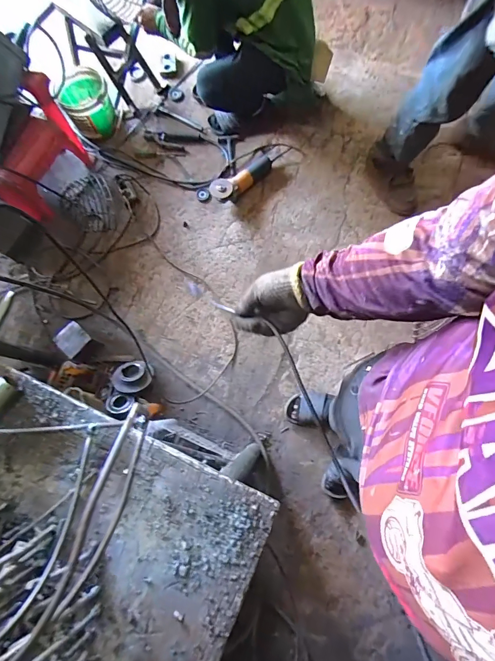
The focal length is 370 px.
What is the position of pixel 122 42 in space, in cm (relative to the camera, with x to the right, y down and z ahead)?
(-46.5, -106.5, 135.7)

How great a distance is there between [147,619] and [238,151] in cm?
153.0

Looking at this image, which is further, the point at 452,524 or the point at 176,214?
the point at 176,214

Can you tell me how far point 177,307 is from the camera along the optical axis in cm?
135.3

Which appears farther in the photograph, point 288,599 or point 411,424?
point 288,599

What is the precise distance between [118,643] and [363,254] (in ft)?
1.52

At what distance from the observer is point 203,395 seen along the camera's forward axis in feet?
4.16

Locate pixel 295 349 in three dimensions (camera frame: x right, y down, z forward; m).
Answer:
(0.171, 0.068, 1.298)

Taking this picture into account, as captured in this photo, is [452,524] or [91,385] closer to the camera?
[452,524]

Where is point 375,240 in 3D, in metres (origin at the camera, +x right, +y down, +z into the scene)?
(0.141, -0.099, 0.401)

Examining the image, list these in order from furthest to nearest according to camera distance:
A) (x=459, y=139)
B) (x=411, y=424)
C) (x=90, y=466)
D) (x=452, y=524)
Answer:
(x=459, y=139) → (x=90, y=466) → (x=411, y=424) → (x=452, y=524)

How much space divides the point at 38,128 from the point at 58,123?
69 millimetres

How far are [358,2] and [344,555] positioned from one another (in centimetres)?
221.4

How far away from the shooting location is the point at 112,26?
1310 mm

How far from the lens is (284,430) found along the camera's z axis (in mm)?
1233

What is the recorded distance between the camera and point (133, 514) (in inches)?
14.49

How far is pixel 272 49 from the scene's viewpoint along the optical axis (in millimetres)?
1136

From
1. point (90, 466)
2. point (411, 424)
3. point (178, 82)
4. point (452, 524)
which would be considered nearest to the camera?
point (452, 524)

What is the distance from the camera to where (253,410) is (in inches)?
49.62

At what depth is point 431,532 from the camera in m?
0.26

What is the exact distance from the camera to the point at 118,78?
4.867ft

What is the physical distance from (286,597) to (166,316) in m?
0.99

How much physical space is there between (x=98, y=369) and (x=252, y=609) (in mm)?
900
